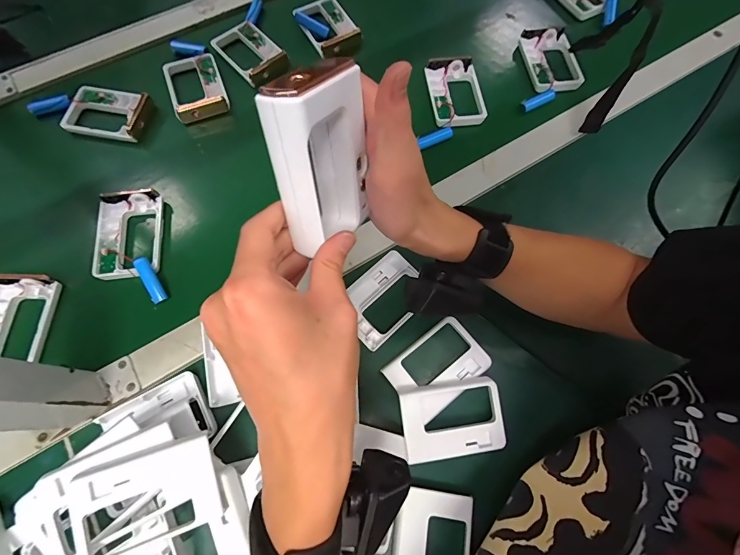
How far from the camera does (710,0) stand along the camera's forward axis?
29.41 inches

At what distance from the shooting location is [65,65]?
1.695ft

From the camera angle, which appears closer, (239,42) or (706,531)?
(706,531)

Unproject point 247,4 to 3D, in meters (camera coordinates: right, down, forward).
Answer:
(-0.185, -0.411, 0.558)

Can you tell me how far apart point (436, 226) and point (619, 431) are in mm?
190

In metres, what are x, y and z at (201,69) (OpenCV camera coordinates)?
(-0.228, -0.282, 0.502)

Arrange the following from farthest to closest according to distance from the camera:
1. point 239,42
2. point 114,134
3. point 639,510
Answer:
point 239,42
point 114,134
point 639,510

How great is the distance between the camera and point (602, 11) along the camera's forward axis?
56.0 centimetres

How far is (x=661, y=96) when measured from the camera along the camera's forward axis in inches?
19.67

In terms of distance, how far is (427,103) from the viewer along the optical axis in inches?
19.54

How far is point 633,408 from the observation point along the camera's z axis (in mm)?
319

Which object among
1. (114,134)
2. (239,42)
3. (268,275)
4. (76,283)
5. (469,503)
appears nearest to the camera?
(268,275)

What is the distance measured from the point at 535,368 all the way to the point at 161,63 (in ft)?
2.006

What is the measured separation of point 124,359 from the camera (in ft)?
1.220

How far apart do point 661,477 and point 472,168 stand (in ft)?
1.156

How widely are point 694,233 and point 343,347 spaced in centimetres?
29.6

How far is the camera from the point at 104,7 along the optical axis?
0.648 m

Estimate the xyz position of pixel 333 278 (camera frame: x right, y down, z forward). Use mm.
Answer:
(-20, 1, 204)

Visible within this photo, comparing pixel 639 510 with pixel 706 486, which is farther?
pixel 639 510

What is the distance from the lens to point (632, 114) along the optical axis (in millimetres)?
487

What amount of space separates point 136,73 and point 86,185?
6.70 inches

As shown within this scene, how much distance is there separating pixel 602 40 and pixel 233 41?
1.548 feet
